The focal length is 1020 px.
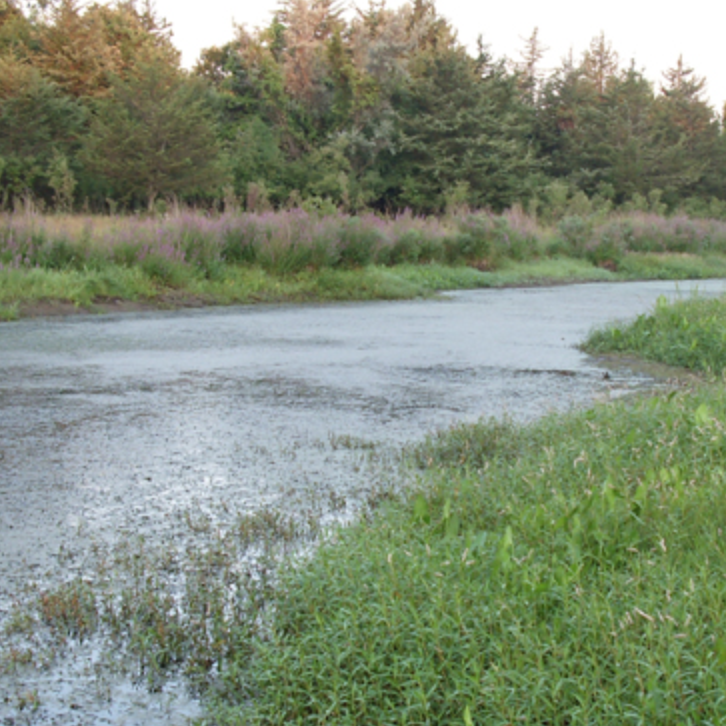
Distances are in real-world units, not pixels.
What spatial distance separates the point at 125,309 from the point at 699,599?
11871 mm

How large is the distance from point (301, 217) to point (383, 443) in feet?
40.8

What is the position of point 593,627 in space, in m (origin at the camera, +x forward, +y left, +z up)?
(2.54, -0.58, -0.67)

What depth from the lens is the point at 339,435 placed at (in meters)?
6.00

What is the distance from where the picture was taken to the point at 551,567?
303 cm

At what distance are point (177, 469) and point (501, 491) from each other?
1940 mm

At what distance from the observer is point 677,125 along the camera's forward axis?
55980 millimetres

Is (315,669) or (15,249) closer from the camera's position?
(315,669)

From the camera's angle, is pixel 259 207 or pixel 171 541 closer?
pixel 171 541

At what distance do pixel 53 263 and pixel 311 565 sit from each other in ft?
38.6

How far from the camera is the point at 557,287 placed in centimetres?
2009

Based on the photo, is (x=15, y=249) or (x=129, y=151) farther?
(x=129, y=151)

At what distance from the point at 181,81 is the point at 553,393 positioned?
2721 cm

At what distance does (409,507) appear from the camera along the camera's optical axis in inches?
160

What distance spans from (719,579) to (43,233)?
13.0 meters

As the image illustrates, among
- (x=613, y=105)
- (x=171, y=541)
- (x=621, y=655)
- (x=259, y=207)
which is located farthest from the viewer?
(x=613, y=105)

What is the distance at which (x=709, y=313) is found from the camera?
31.8ft

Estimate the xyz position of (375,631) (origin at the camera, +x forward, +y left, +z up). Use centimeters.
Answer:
(274, -3, -73)

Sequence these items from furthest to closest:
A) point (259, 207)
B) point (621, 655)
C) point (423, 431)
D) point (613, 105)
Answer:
1. point (613, 105)
2. point (259, 207)
3. point (423, 431)
4. point (621, 655)

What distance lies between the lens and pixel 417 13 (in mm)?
49936

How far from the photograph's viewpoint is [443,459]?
517 cm

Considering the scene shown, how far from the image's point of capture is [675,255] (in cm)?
2842

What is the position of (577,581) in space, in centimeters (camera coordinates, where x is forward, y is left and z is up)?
(281, -60, -61)
